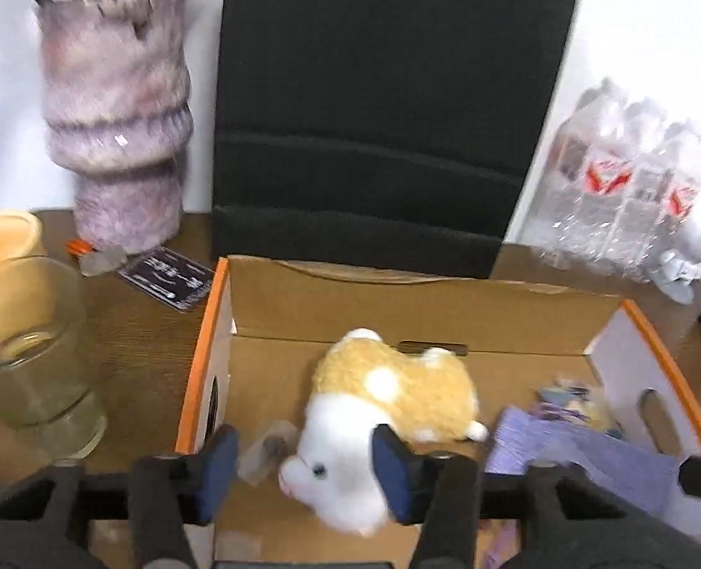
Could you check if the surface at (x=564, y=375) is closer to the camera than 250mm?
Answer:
no
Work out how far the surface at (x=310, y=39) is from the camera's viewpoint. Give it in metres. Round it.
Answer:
0.30m
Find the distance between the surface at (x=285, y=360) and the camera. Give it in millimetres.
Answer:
336mm
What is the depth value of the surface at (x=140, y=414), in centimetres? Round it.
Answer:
28cm
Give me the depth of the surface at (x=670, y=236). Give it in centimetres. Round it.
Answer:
51cm
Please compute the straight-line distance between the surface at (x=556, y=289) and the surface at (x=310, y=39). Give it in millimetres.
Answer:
262mm
